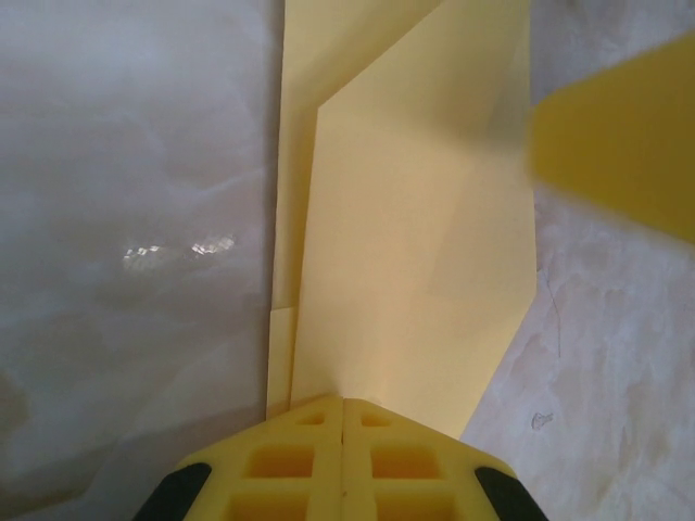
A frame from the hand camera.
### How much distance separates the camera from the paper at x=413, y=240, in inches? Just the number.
4.2

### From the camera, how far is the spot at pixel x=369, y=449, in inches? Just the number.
2.7

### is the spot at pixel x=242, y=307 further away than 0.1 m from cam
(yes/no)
no

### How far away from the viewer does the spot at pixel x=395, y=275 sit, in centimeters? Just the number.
10.4

